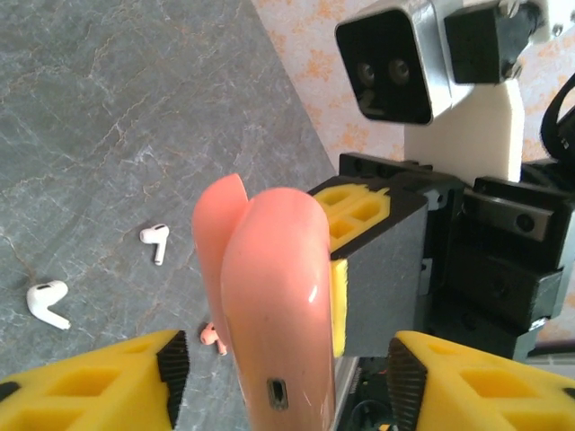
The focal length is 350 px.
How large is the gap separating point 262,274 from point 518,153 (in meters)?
0.11

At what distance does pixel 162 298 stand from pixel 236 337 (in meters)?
0.23

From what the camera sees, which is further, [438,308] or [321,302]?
[438,308]

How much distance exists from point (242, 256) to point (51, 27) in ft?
1.02

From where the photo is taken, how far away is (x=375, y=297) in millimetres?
111

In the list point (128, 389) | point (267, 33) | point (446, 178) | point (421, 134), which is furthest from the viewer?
point (267, 33)

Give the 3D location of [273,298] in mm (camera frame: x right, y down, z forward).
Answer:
(-2, 16, 70)

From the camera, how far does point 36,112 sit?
249 millimetres

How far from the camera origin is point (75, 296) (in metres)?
0.24

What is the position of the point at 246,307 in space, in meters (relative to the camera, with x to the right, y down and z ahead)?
(-0.007, 0.018, 0.071)

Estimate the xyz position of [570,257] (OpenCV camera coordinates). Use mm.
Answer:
(91, 13, 110)

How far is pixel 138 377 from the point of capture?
0.07 meters

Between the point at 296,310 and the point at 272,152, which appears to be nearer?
the point at 296,310

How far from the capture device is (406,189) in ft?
0.41

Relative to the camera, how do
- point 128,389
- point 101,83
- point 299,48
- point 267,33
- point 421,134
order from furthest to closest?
1. point 299,48
2. point 267,33
3. point 101,83
4. point 421,134
5. point 128,389

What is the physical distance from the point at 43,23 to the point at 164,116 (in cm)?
11.4

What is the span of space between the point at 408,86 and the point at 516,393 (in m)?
0.09

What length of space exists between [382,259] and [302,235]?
1.68 inches

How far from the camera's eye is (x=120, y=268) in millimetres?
267

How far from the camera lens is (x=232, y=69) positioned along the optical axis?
46.1cm

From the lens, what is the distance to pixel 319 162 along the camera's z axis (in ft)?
1.93

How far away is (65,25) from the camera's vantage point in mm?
286

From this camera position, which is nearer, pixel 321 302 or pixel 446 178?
pixel 321 302
